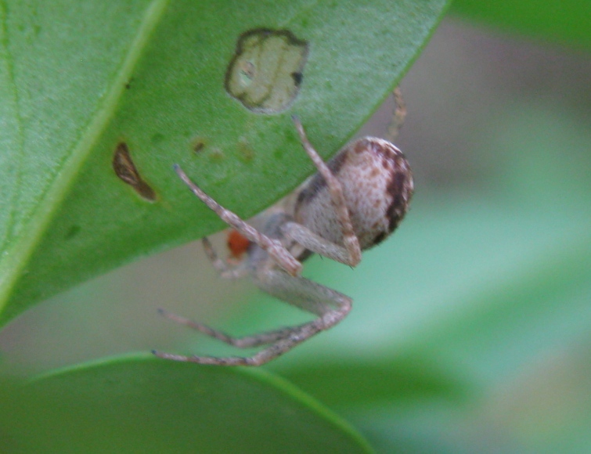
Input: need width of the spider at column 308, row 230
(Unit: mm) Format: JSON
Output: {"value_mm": 8}
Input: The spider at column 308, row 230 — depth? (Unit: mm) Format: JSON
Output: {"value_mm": 36}
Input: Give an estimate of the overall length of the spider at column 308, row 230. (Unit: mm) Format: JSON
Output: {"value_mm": 13}
